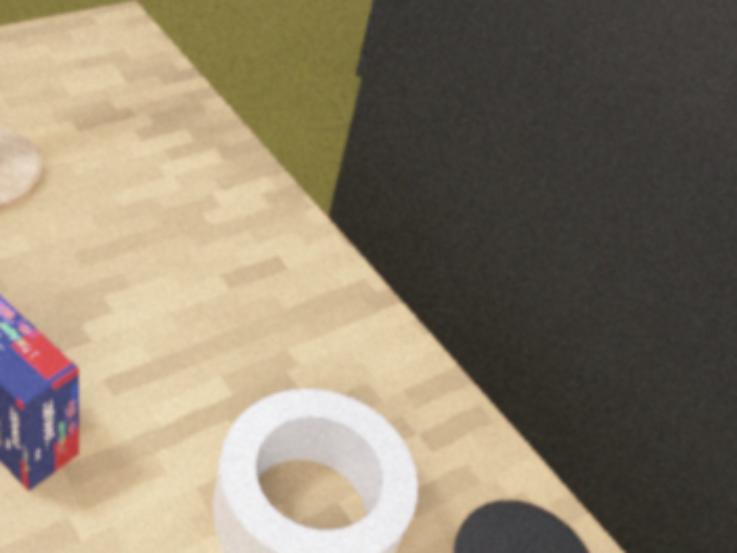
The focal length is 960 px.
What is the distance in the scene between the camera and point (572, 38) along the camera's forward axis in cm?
98.0

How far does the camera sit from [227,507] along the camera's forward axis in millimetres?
541

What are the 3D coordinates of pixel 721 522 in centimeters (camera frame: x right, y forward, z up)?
(35.8, 103.7, -25.0)

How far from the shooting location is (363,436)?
0.586 meters

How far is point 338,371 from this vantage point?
678 millimetres

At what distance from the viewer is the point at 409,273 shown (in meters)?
1.340

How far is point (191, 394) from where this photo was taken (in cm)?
63.8

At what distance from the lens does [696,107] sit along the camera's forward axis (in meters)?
0.895

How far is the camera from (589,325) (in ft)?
3.592

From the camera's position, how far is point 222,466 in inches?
21.68
